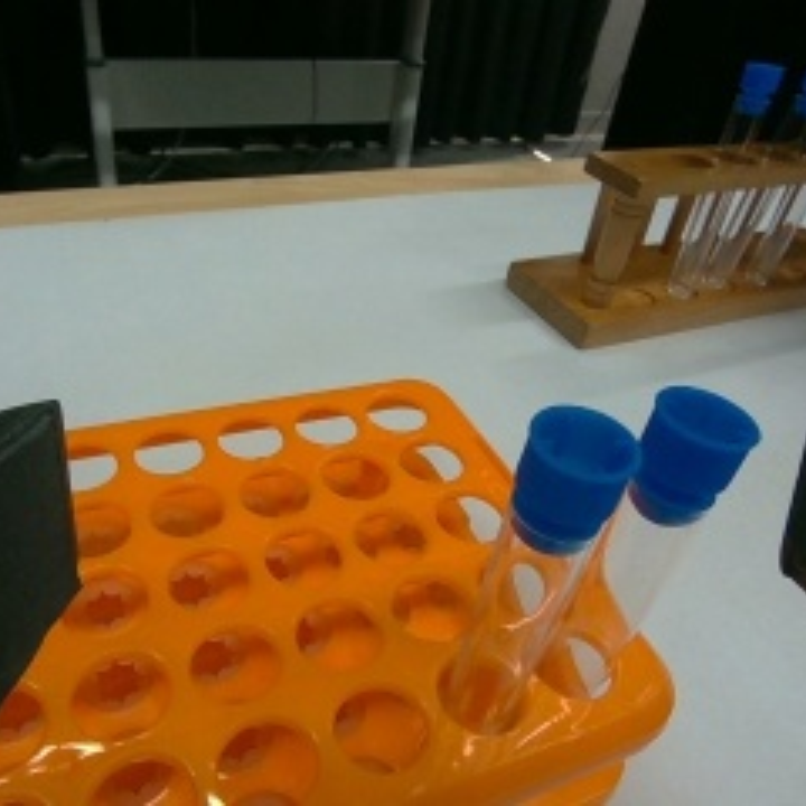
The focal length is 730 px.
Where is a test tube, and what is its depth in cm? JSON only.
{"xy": [579, 461], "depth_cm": 10.6}
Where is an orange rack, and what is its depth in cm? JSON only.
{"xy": [287, 518], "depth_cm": 18.1}
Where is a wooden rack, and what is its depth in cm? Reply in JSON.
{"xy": [599, 293], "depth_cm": 35.4}
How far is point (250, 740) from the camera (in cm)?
13.8
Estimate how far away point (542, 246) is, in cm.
44.7
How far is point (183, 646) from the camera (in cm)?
14.9
